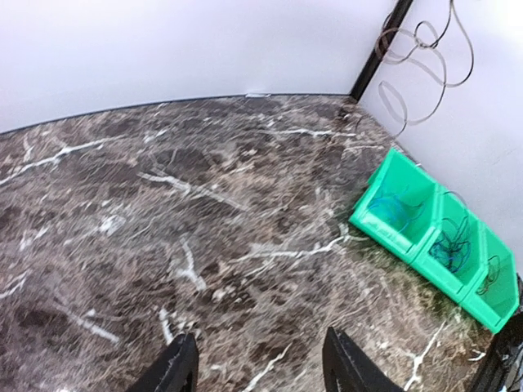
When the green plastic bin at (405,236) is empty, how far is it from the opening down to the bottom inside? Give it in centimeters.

7.4 centimetres.

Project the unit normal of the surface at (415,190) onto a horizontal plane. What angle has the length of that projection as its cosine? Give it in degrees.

9°.

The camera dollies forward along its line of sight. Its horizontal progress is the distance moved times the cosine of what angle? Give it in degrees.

46°.

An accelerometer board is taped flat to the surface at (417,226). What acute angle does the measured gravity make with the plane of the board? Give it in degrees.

2°.

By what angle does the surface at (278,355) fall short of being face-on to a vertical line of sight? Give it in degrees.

0°.

